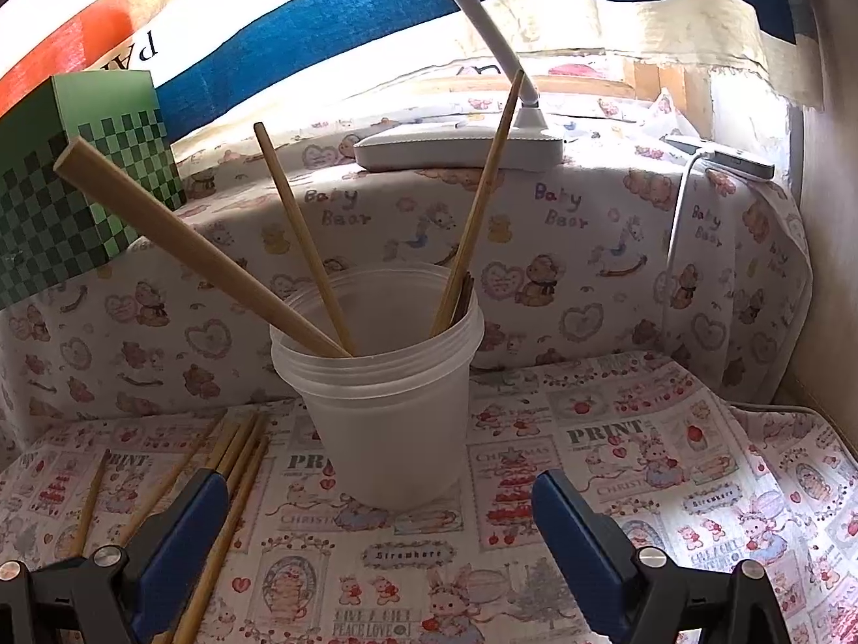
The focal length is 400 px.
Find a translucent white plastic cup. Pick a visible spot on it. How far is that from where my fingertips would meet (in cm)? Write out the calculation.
Where the fingertips would meet: at (384, 471), depth ≈ 12.9 cm
Translucent white plastic cup: at (389, 410), depth ≈ 15.7 cm
Ahead = object depth − fingertip depth = 15.7 − 12.9 = 2.8 cm
Right of the fingertips ≈ 0.2 cm
Down from the fingertips ≈ -1.7 cm
Distance = √(ahead² + right² + down²) = √(2.8² + 0.2² + (-1.7)²) = 3.3 cm
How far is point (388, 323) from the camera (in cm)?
22.3
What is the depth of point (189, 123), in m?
0.282
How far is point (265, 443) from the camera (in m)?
0.261
